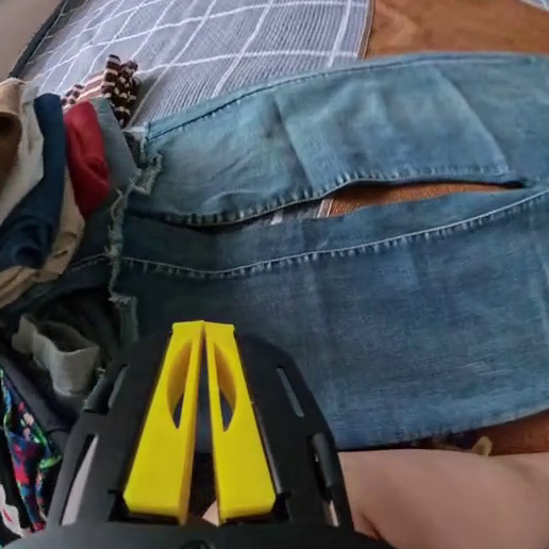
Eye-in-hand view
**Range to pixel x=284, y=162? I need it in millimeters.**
around 508mm

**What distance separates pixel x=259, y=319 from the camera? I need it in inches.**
around 16.9in

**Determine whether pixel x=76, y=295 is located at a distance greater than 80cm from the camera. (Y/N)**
N

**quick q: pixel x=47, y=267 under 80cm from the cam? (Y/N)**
Y

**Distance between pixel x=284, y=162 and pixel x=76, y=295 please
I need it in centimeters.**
around 41.9cm

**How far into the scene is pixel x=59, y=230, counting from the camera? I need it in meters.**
around 0.302m

